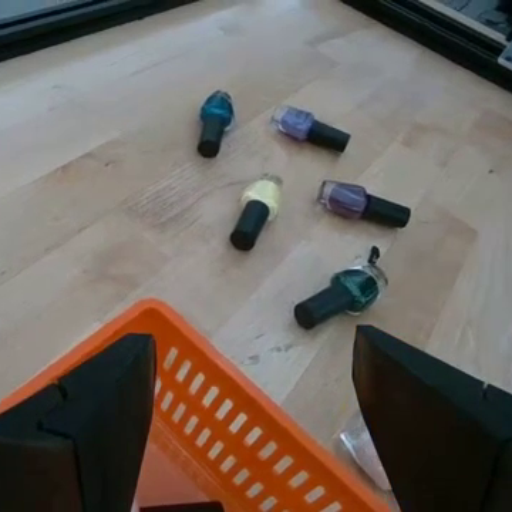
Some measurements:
Wrist-cam up/down from the gripper's centerline toward the basket at (242, 443): Down.
fingertips to the basket at (242, 443) along approach axis: 0.04 m.
